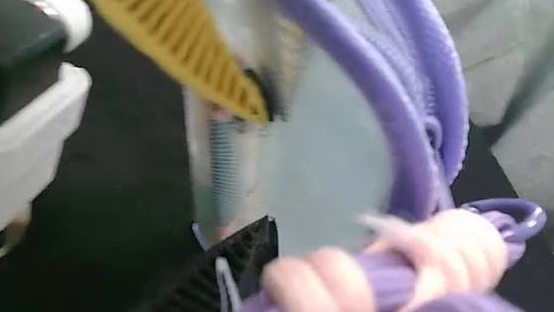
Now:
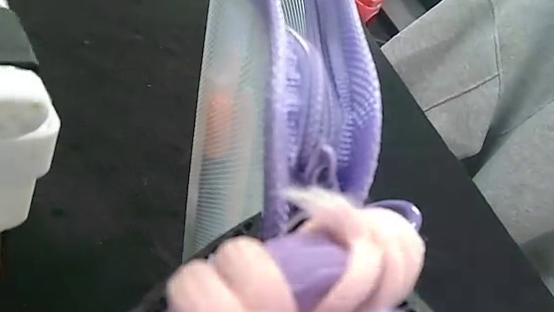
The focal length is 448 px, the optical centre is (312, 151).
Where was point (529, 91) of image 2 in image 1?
out of view
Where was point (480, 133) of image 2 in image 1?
[502, 102]
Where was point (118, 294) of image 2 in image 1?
[133, 237]
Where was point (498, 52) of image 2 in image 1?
[528, 17]
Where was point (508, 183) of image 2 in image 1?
[526, 155]
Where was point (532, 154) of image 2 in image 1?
out of view
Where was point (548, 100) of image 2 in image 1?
out of view
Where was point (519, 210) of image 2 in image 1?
[535, 183]
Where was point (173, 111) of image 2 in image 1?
hidden
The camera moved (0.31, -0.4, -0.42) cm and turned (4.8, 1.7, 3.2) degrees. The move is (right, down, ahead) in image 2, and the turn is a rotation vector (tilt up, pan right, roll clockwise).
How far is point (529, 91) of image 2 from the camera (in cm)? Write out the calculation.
In image 1: out of view, so can't triangulate
Depth ≈ 67.3 cm
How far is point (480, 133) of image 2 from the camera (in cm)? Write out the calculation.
In image 1: (502, 102)
Lens distortion: small
Without the rotation = (502, 102) rotated by (-4.8, -1.7, -3.2) degrees = (483, 130)
Parallax in x = 483 − 480 = 3 px, too small to triangulate
Depth ≈ 70.9 cm
